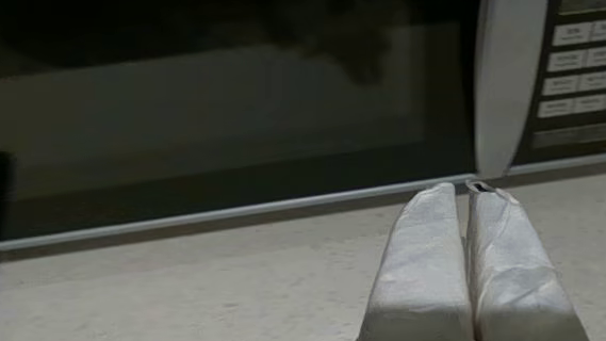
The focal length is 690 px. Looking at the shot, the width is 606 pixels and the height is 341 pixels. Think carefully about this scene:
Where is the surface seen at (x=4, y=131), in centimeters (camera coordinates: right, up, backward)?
(-16.6, 2.0, -41.6)

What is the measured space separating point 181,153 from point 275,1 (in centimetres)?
12.7

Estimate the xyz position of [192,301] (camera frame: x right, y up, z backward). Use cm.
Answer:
(-7.4, -8.9, -47.2)

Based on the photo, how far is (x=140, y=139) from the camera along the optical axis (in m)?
0.429

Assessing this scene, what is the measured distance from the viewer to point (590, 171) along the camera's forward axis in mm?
501

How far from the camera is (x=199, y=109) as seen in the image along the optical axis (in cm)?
41.4

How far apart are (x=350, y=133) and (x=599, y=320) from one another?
0.670 feet

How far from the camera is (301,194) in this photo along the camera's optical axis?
477mm

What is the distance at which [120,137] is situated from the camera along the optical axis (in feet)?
1.397

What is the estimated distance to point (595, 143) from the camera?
1.489 feet

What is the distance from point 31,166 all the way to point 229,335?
158 mm

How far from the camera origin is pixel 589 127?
1.435 feet

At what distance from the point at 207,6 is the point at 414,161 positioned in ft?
0.569

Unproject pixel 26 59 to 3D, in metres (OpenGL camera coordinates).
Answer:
(-0.139, 0.055, -0.377)

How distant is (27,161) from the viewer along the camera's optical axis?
435 mm

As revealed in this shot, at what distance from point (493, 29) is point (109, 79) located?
0.206 meters

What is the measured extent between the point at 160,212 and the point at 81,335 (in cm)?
9.7

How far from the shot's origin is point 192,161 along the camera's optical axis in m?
0.446
